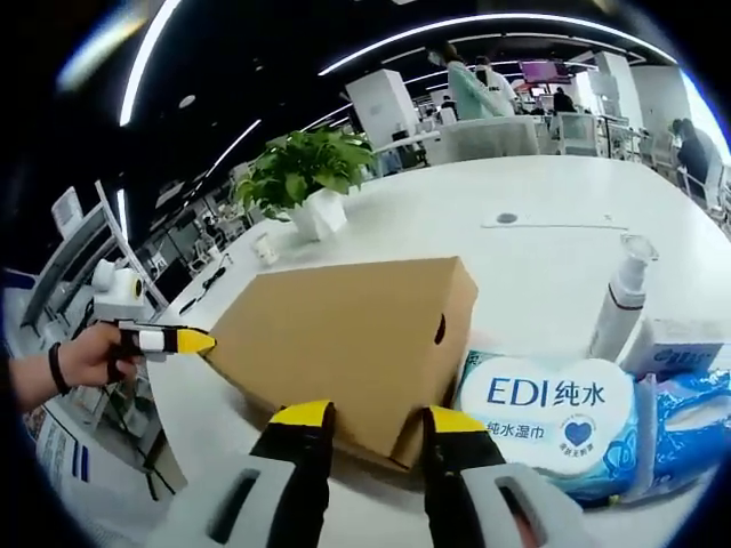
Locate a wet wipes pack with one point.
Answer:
(560,422)

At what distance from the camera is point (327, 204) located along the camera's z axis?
59.1 centimetres

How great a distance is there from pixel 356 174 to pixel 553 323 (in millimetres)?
579

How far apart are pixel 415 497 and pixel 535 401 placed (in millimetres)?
114

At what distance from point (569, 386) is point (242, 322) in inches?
11.79

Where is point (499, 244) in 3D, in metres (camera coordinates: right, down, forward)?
(0.187, -0.076, 0.329)

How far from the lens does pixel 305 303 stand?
201 mm

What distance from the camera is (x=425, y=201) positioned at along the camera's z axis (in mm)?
582

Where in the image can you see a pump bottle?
(623, 297)

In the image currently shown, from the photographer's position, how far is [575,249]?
253 millimetres

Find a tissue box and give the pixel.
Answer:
[685, 340]

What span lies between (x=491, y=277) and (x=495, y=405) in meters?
0.206

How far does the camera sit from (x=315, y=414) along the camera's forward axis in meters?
0.098

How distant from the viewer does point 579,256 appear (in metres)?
0.241

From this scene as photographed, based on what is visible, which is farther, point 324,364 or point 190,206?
point 190,206

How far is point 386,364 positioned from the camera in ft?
0.416

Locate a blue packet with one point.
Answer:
[691,417]

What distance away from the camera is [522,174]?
530mm

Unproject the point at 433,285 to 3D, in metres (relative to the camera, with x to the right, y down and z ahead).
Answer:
(0.037, -0.006, 0.156)

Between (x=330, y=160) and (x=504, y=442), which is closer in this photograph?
(x=504, y=442)

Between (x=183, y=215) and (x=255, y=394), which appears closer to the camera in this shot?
(x=255, y=394)
